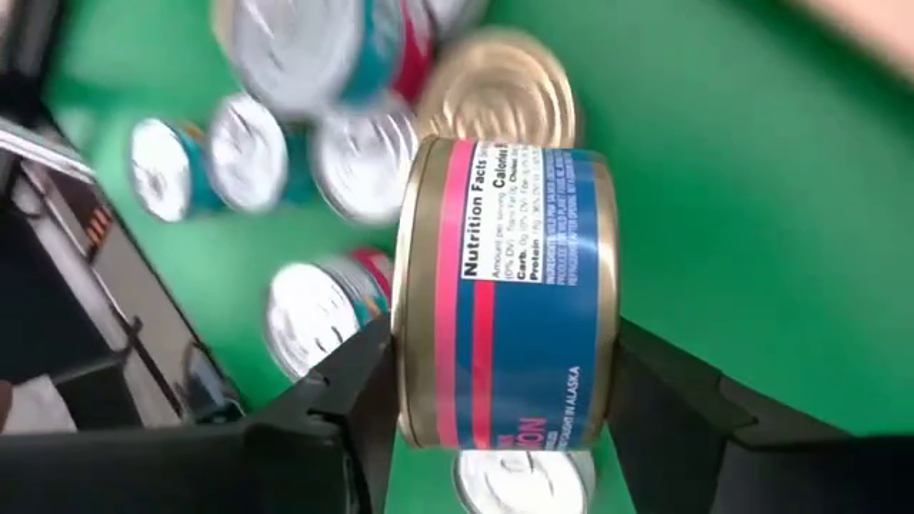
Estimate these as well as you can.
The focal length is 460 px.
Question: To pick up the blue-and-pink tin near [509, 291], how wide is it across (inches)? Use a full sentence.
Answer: The real-world width of the blue-and-pink tin near [509, 291] is close to 2 inches.

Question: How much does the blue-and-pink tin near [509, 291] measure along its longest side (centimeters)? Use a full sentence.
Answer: The longest measurement of the blue-and-pink tin near [509, 291] is around 7 centimeters.

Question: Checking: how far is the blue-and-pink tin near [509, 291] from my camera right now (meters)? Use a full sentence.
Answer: The blue-and-pink tin near [509, 291] lies at roughly 0.09 meters from the camera.

